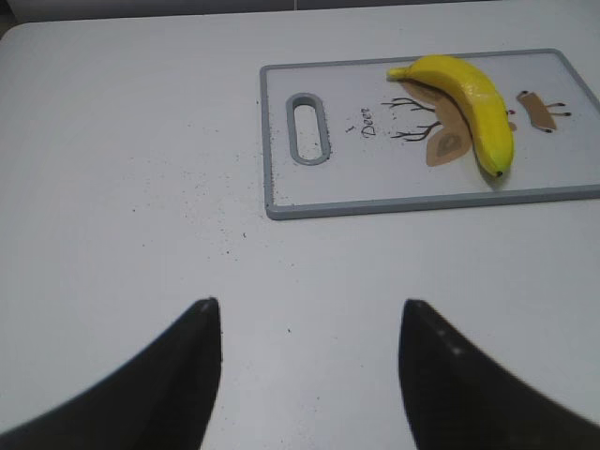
From the wrist camera, does the board @ <375, 187> show up left or right of the gripper? Right
How far ahead, along the approach direction, is the board @ <375, 187> from the gripper fingers? Round it. 12 inches
